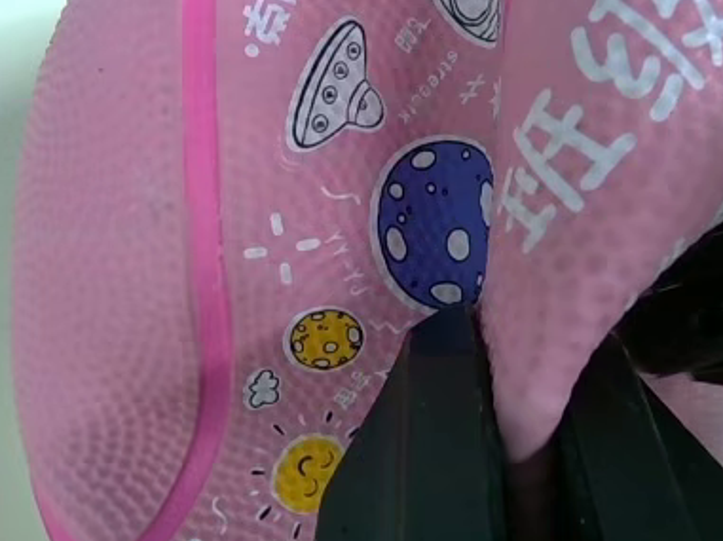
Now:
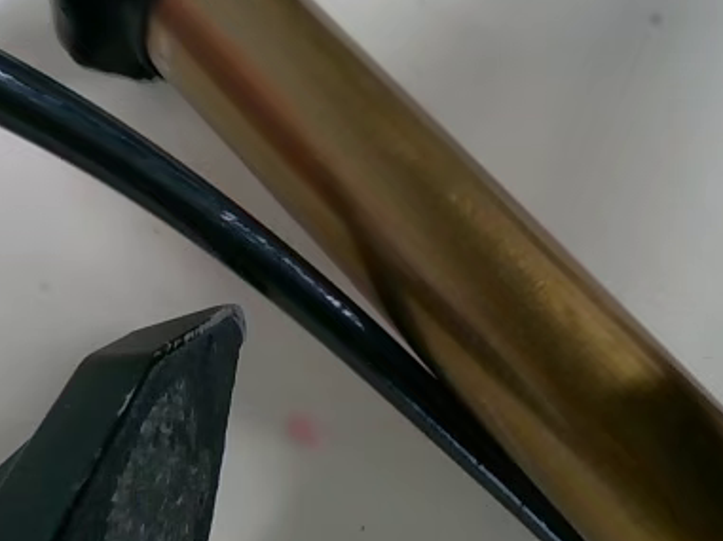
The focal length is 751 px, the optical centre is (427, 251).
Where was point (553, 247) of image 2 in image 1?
out of view
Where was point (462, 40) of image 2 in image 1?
out of view
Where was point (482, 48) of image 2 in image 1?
out of view
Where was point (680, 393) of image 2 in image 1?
on the gripper
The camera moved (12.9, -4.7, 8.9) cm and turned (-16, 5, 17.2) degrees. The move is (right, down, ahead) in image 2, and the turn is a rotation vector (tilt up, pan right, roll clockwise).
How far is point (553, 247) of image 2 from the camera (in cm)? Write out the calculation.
In image 1: out of view, so can't triangulate
Depth by eye ≈ 11.1 cm
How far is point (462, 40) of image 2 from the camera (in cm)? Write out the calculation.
In image 1: out of view, so can't triangulate
Depth by eye ≈ 18.2 cm
